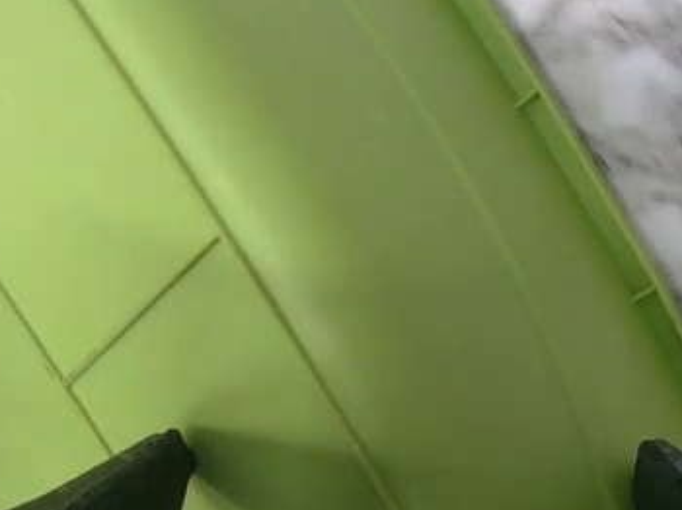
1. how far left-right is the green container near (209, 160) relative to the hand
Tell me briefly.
0.031 meters left, roughly.
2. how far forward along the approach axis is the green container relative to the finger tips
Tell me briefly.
0.020 meters more.
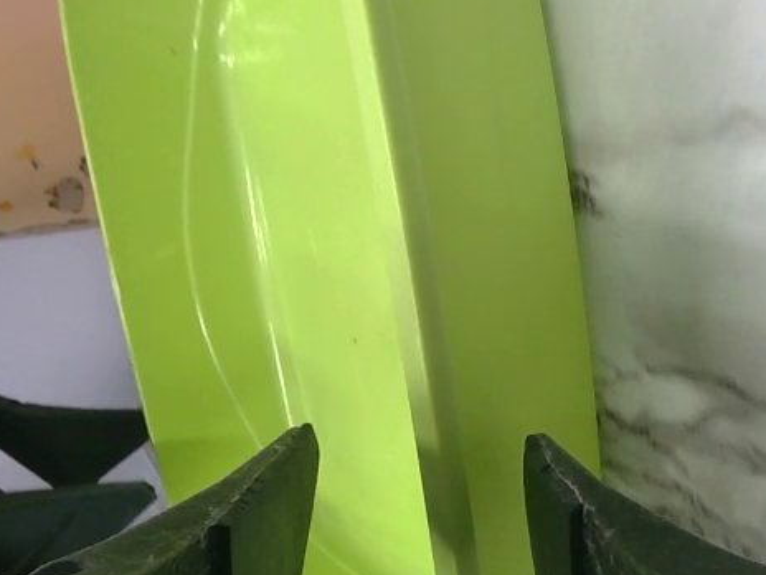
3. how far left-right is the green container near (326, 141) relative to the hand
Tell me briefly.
0.045 meters left, roughly.
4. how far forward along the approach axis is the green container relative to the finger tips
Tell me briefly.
0.181 meters more.
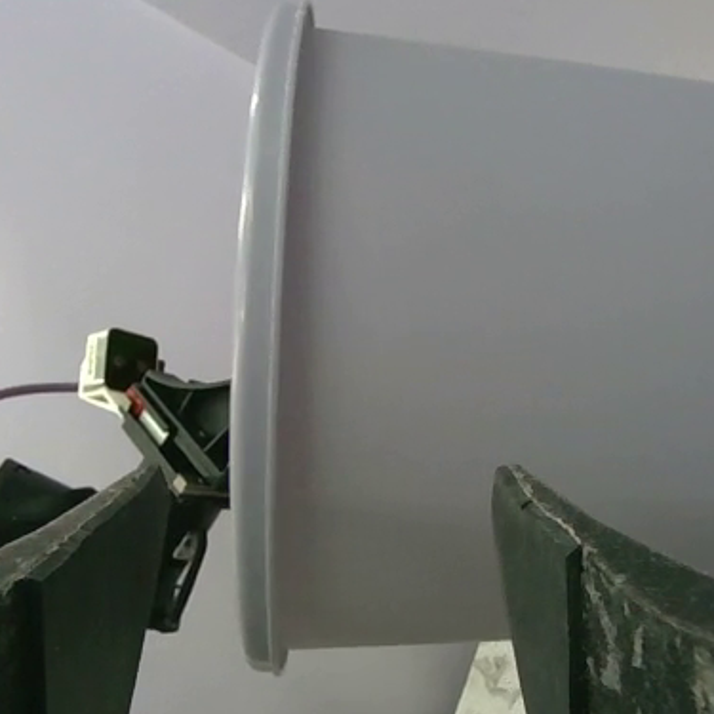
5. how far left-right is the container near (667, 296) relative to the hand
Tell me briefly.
0.076 meters right, roughly.
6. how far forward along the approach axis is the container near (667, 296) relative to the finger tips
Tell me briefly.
0.041 meters more.
